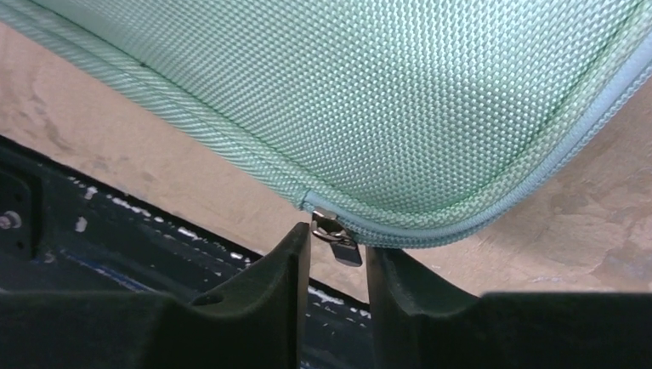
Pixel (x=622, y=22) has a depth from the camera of 0.070 meters.
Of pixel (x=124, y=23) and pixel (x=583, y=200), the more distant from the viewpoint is pixel (x=583, y=200).
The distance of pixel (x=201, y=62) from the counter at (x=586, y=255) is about 0.192 meters.
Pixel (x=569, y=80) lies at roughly 0.076 meters from the camera.
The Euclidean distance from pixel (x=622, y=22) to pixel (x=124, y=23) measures 0.118 meters.
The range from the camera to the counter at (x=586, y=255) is 0.176 meters.
